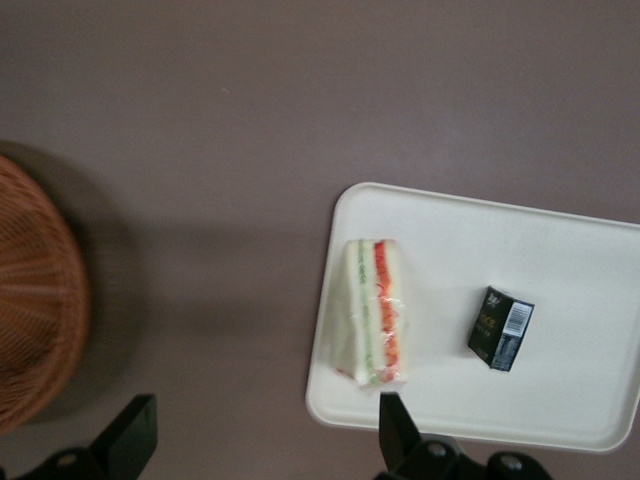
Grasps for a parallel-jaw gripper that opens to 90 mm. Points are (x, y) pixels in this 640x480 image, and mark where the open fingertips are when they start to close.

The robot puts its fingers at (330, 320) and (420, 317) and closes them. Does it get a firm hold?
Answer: Yes

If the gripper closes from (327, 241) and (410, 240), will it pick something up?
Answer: No

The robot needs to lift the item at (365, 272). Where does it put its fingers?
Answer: [[330, 320], [419, 319]]

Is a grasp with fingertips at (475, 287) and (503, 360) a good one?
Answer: No

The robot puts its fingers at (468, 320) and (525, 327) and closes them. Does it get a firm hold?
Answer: Yes

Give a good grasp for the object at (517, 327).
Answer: [[471, 359], [519, 291]]

